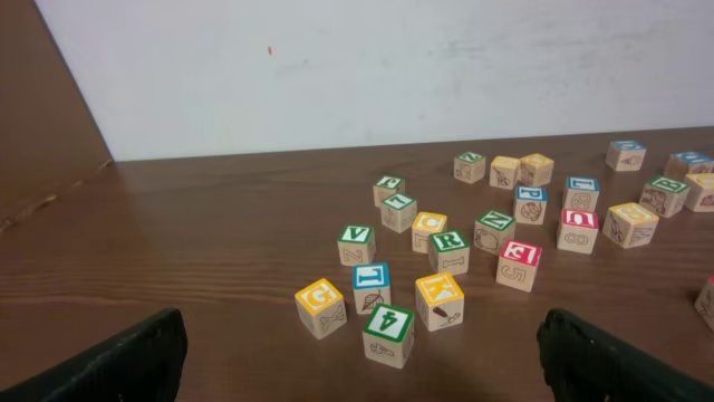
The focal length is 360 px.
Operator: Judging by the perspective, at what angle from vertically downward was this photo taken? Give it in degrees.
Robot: 59 degrees.
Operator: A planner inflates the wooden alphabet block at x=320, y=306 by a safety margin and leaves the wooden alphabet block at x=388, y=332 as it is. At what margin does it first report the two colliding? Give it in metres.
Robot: 0.027 meters.
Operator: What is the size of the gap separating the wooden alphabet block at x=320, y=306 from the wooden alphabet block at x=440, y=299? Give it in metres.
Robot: 0.057 meters.
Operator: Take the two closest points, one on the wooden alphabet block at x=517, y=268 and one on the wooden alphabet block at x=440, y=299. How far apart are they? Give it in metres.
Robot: 0.049 meters.
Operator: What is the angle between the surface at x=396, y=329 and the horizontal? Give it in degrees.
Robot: 1 degree.
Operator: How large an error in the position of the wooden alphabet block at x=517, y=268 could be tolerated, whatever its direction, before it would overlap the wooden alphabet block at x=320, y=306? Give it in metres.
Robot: 0.136 meters.
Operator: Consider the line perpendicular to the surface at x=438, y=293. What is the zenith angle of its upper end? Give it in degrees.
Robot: 2 degrees.
